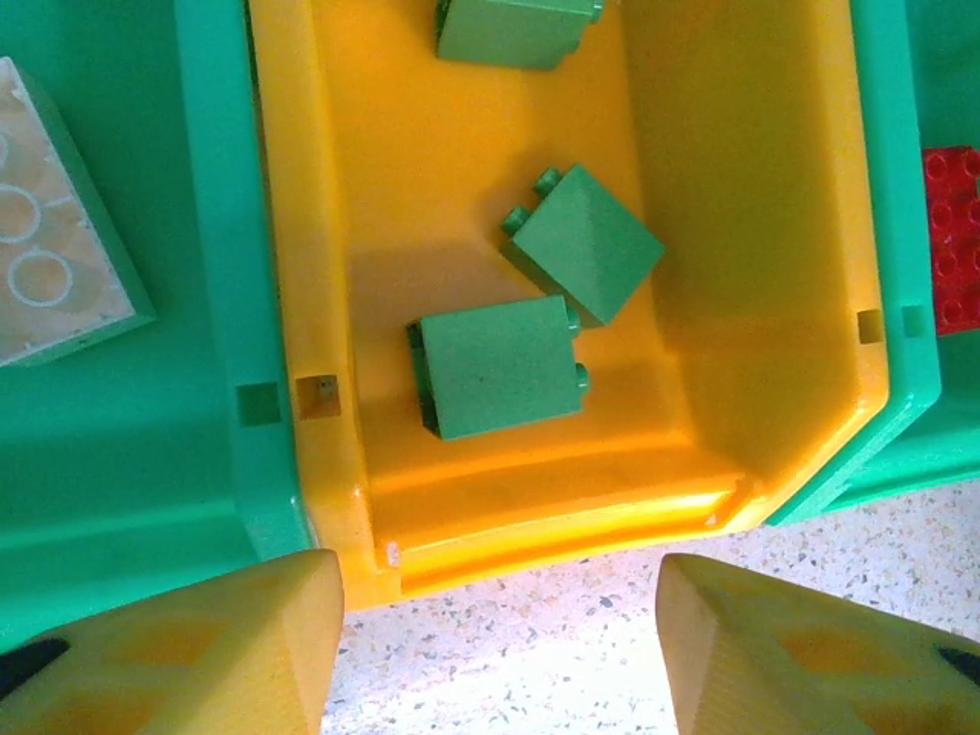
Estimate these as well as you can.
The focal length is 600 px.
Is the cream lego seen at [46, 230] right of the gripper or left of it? Left, I think.
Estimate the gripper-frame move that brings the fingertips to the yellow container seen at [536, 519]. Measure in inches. It's 0.4 inches to the right, 1.0 inches down and 1.8 inches forward in the gripper's frame.
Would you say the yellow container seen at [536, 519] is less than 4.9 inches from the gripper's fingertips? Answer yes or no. yes
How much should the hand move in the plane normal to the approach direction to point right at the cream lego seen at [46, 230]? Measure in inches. In the gripper's own frame, pointing the fingers straight at the cream lego seen at [46, 230] calls for a shift of 4.2 inches to the left and 1.5 inches up.
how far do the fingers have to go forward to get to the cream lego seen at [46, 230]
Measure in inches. Roughly 2.7 inches ahead of the tips.
